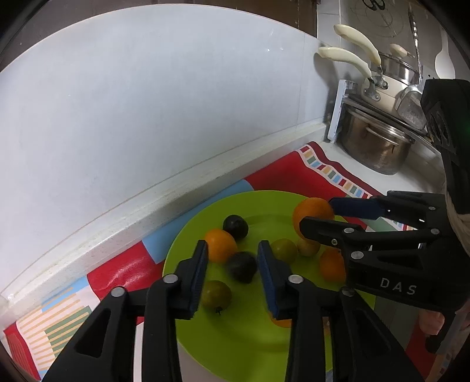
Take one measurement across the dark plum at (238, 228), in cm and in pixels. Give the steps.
Physical size ≈ 2.9 cm
Edge pixels: (225, 218), (246, 235)
Size in pixels = √((246 − 225)² + (235 − 218)²) = 27 px
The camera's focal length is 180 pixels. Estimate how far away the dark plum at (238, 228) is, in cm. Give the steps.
Depth = focal length × physical size / size in pixels = 180 × 2.9 / 27 = 19.3 cm
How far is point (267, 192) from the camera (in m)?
0.23
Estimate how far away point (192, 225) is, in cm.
19.4
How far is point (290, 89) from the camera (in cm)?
24.2
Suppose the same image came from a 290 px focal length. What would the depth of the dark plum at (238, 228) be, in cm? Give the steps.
Depth = focal length × physical size / size in pixels = 290 × 2.9 / 27 = 31.1 cm
